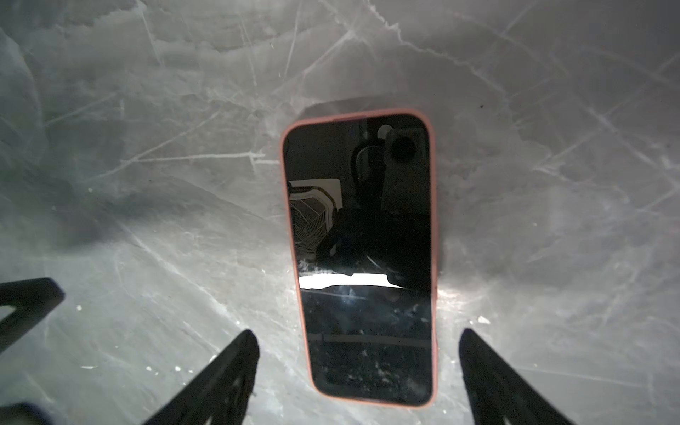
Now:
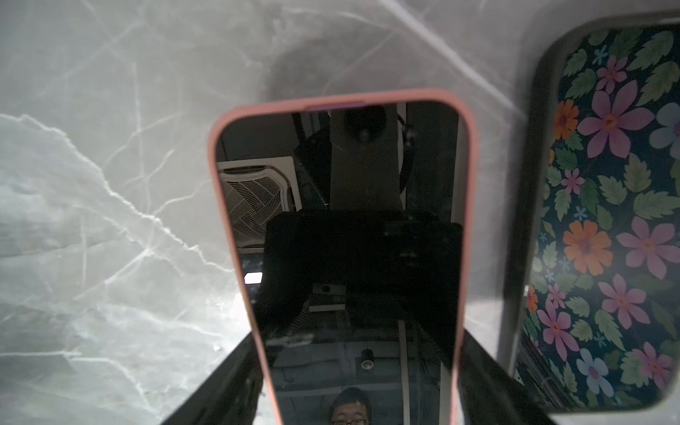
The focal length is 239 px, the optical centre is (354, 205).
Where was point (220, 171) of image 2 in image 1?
moved
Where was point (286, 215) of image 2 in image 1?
moved
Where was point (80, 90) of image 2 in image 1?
out of view
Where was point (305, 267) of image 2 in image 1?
moved
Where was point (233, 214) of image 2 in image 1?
moved
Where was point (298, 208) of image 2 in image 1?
moved
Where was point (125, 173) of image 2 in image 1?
out of view
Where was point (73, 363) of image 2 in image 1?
[257, 165]
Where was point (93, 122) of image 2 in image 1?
out of view
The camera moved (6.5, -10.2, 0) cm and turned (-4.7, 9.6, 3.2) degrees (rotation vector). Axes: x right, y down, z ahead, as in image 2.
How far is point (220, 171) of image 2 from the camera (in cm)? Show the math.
In image 1: it moved, so can't triangulate
Depth by eye ≈ 6.8 cm
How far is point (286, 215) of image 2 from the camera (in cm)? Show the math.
In image 1: it moved, so can't triangulate
Depth by eye ≈ 7.1 cm
